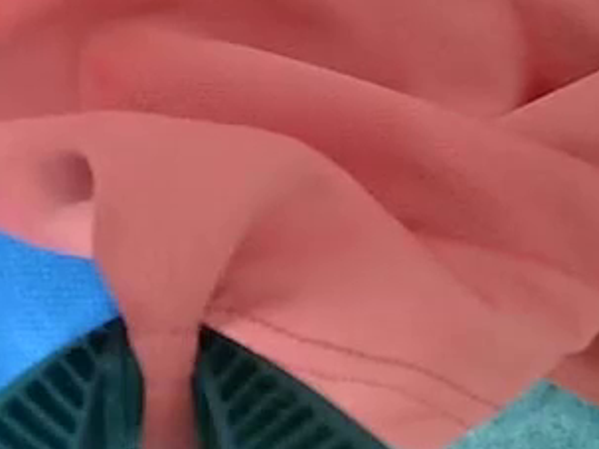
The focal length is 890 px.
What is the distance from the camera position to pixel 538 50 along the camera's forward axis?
198mm

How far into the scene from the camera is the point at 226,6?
0.18m

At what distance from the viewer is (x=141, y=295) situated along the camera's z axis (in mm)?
128

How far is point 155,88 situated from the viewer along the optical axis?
0.564ft

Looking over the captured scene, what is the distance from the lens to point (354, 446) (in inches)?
4.03

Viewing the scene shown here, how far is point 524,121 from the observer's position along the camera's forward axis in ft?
0.61

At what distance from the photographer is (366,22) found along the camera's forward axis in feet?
0.62

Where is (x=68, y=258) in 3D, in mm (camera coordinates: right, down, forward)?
(-48, 7, 181)

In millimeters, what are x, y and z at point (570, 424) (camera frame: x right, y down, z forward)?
(68, 50, 237)

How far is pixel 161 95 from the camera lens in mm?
172

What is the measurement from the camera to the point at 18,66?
0.17 meters
